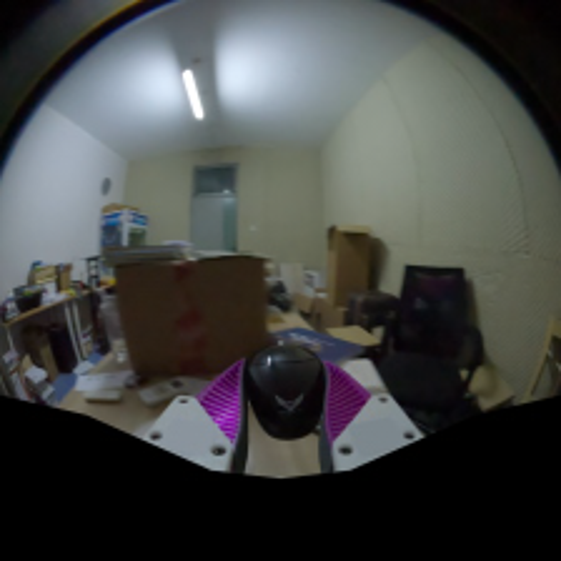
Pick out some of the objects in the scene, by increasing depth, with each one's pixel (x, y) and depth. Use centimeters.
white power strip: [159, 394]; 40.1 cm
brown cardboard box: [206, 316]; 53.2 cm
blue folder: [329, 349]; 64.2 cm
black office chair: [434, 356]; 101.0 cm
black suitcase: [371, 309]; 173.0 cm
brown cardboard box: [349, 246]; 210.9 cm
brown cardboard box: [326, 316]; 237.4 cm
brown cardboard box: [304, 304]; 289.8 cm
door: [214, 214]; 372.5 cm

